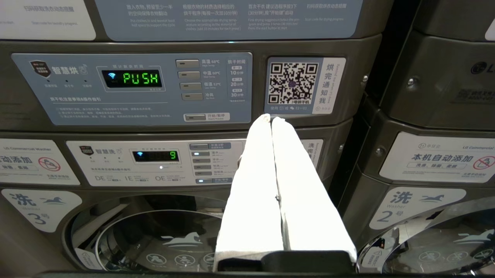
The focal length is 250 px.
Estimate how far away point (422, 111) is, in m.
0.377
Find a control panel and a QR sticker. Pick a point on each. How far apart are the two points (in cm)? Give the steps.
Control panel: pixel (132, 89), depth ≈ 32.5 cm
QR sticker: pixel (305, 85), depth ≈ 34.3 cm
Gap in the image plane ≈ 22.7 cm
Depth gap = 34.3 − 32.5 = 1.8 cm
Distance = √(gap in the image plane² + depth gap²) = √(22.7² + 1.8²) = 22.8 cm
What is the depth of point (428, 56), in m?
0.334
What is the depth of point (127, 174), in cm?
43.5
